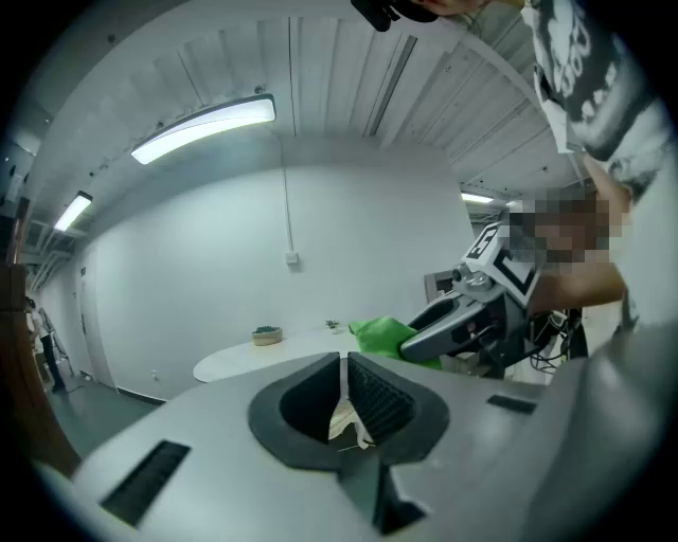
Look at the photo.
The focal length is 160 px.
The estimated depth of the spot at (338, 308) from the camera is 1.25 m.
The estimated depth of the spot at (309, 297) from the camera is 1.23 m.
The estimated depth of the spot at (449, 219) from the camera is 1.49 m.
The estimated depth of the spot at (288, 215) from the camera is 1.26 m.
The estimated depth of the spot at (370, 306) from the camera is 1.29 m.
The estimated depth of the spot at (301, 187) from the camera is 1.29 m.
